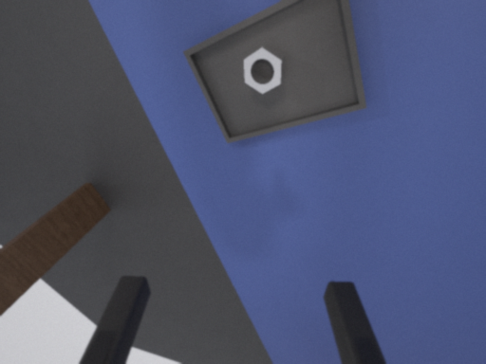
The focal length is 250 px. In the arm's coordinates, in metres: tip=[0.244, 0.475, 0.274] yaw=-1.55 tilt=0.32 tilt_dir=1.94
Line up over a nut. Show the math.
Nut: pixel (253, 74)
Spot straight below the gripper: (309, 91)
Offset right in the picture ≈ -0.059 m
Offset up in the picture ≈ 0.013 m
Picture right, in the arm's axes = (cos(yaw), sin(yaw)) = (cos(-1.55), sin(-1.55)) = (0.021, -1.000)
Picture up, in the arm's axes = (-sin(yaw), cos(yaw)) = (1.000, 0.021)
Move = offset right * picture right + offset up * picture up = -0.059 * (0.021, -1.000) + 0.013 * (1.000, 0.021) = (0.012, 0.059) m
New position = tip + move = (0.244, 0.475) + (0.012, 0.059) = (0.256, 0.534) m
Distance to move = sqrt(0.012^2 + 0.059^2) = 0.060 m
Lined up before moving (within 0.02 m)? 0.060 >= 0.02, so no
